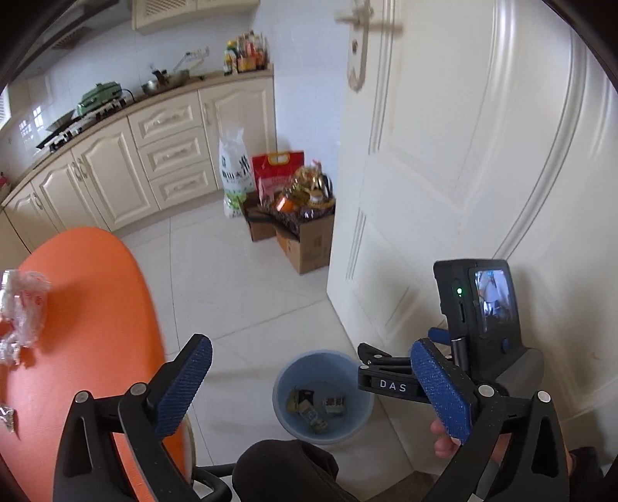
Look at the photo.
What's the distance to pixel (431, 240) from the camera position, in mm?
347 mm
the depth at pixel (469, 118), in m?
0.202 m
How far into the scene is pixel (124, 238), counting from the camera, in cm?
131.0 cm
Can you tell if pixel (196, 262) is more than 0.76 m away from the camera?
yes
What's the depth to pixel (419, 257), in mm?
390 mm
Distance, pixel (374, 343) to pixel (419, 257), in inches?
14.3 in
